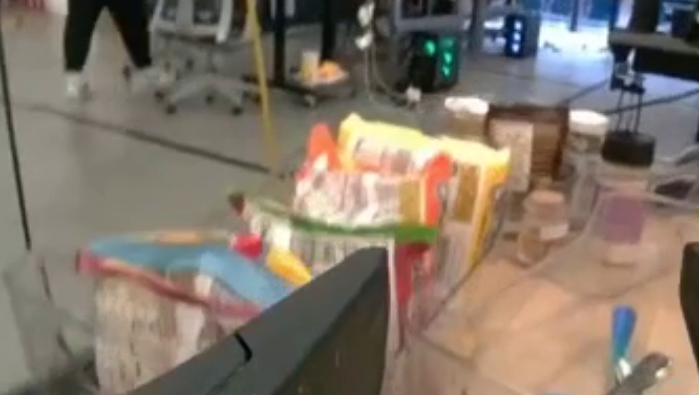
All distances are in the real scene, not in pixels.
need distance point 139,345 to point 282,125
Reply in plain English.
Somewhere around 3.77 meters.
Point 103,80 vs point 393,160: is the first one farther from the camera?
Yes.
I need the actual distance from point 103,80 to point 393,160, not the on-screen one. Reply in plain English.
It's about 4.83 meters.
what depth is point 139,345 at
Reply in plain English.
Its depth is about 0.31 meters.
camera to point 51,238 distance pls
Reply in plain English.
Estimated at 2.62 meters.
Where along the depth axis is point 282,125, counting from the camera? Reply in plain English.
I'd say 4.04 meters.
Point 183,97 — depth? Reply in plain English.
I'd estimate 4.52 meters.
